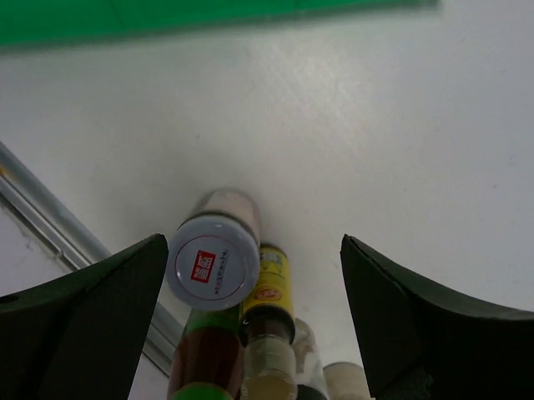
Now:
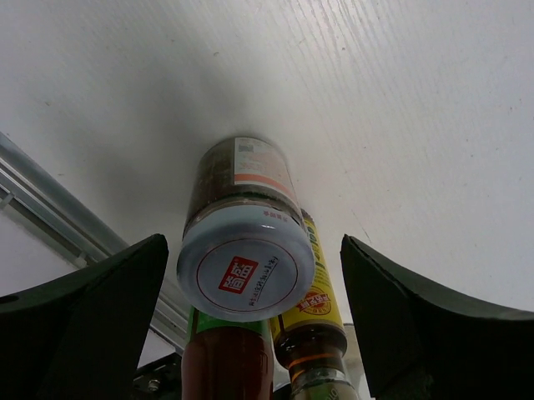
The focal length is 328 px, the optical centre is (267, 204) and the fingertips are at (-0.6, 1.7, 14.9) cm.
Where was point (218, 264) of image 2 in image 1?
[188, 258]
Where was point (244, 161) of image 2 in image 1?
[218, 200]
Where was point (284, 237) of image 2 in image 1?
[230, 234]
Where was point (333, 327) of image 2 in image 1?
[280, 308]
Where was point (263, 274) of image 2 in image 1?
[220, 265]
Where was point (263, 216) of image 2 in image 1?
[218, 220]
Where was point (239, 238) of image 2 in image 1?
[200, 236]
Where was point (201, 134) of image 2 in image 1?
[194, 188]
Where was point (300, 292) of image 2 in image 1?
[251, 280]
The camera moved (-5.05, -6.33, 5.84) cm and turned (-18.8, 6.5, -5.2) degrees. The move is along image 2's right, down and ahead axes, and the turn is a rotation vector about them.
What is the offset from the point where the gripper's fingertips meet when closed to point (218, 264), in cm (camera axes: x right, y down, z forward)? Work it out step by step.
In image 1: (188, 258)
Lens distortion: small
With the camera's turn undone = (188, 258) rotated by (18.8, -6.5, 5.2) degrees = (147, 140)
Parallax in y = 140 - 264 = -124 px
Pixels from centre = 140 - 204 = -64 px
Depth = (focal length × move down - pixels from centre × move ahead) / parallax = (328 × (-6.33) - (-64) × 5.84) / (-124) = (-2076.24 - (-373.76)) / (-124) = -1702.48 / (-124) = 13.7 cm
Right of the camera = (x - centre x) × depth / focal length = (218 - 267) × 13.7 / 328 = -2.0 cm
Down from the camera = (y - centre y) × depth / focal length = (264 - 204) × 13.7 / 328 = 2.5 cm
From the fingertips = (right, down, depth) - fingertips = (-2.0, 2.5, 13.7) - (-0.6, 1.7, 14.9) = (-1.4, 0.8, -1.2) cm
Between the fingers? yes
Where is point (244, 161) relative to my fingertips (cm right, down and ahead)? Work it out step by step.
In image 1: (218, 200)
Lens distortion: small
With the camera's turn undone = (218, 200) rotated by (18.8, -6.5, 5.2) degrees = (180, 80)
Parallax in y = 80 - 161 = -81 px
Pixels from centre = 80 - 204 = -124 px
Depth = (focal length × move down - pixels from centre × move ahead) / parallax = (328 × (-6.33) - (-124) × 5.84) / (-81) = (-2076.24 - (-724.16)) / (-81) = -1352.08 / (-81) = 16.7 cm
Right of the camera = (x - centre x) × depth / focal length = (244 - 267) × 16.7 / 328 = -1.2 cm
Down from the camera = (y - centre y) × depth / focal length = (161 - 204) × 16.7 / 328 = -2.2 cm
From the fingertips = (right, down, depth) - fingertips = (-1.2, -2.2, 16.7) - (-0.6, 1.7, 14.9) = (-0.6, -3.9, 1.8) cm
Between the fingers? no
